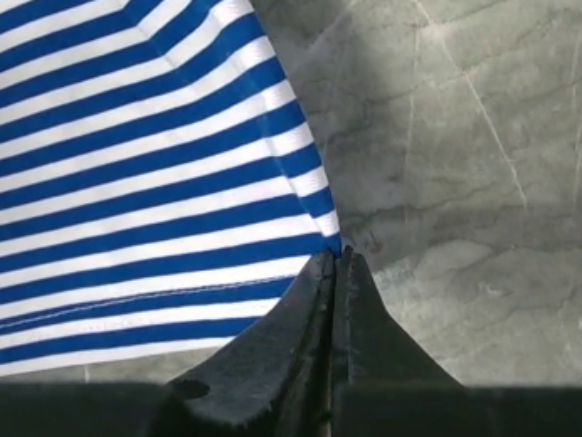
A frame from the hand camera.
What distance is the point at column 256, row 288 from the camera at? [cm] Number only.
18.0

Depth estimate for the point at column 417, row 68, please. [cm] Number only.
15.5

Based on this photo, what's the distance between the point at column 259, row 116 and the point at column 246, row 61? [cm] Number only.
1.5

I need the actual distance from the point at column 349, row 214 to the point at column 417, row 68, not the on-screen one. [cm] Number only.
4.3

